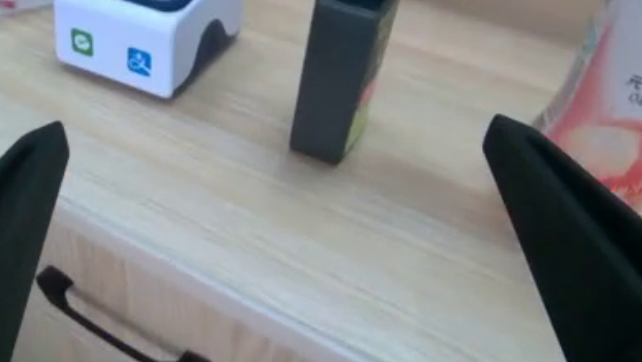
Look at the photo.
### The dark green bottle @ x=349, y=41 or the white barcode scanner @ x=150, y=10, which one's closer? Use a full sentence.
In the depth comparison of the white barcode scanner @ x=150, y=10 and the dark green bottle @ x=349, y=41, the closer one is the dark green bottle.

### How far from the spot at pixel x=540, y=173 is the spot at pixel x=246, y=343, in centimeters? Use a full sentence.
The estimated distance from the spot at pixel x=540, y=173 to the spot at pixel x=246, y=343 is 21.0 centimeters.

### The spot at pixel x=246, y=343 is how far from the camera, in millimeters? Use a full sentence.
The z-distance from the camera to the spot at pixel x=246, y=343 is 281 millimeters.

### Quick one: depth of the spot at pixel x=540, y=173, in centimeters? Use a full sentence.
The spot at pixel x=540, y=173 appears at a camera distance of 10.7 centimeters.

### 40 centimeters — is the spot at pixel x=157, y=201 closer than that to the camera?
Yes

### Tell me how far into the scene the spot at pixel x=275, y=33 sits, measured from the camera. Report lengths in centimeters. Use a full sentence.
In this image, the depth of the spot at pixel x=275, y=33 is roughly 44.0 centimeters.

